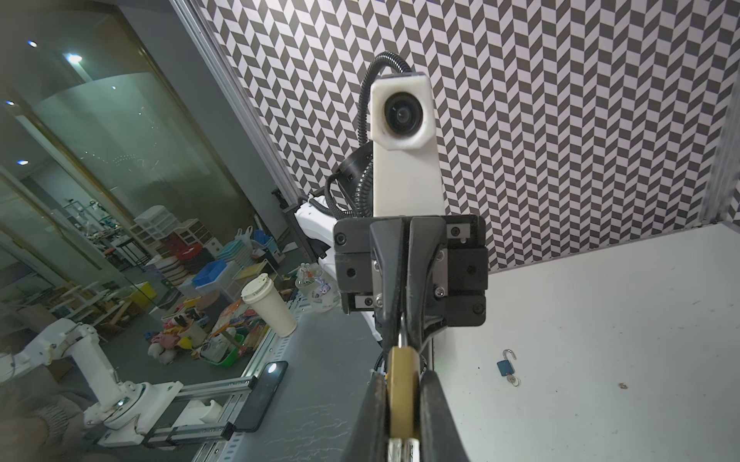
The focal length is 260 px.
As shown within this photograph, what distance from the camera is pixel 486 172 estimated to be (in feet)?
2.07

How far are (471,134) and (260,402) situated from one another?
794mm

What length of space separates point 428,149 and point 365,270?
85 millimetres

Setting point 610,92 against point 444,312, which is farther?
point 610,92

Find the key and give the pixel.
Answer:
[402,339]

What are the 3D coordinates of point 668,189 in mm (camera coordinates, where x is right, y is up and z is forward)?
(644, 129, 613)

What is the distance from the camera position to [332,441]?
20.25 inches

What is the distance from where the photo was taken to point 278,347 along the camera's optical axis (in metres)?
0.78

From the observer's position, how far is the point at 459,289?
0.541 feet

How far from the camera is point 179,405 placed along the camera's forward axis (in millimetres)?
745

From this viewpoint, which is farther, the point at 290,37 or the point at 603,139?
the point at 603,139

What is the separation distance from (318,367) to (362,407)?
675mm

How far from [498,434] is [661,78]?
70.1 cm

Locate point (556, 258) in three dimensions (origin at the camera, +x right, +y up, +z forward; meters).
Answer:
(0.454, -0.032, 0.739)

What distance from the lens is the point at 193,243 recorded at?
8.484 feet

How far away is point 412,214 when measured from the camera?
15.4 centimetres

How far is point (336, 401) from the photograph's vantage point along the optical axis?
1.891ft

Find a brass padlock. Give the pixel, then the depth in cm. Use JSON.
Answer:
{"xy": [402, 394], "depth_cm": 7.5}

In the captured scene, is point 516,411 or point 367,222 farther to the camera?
point 516,411
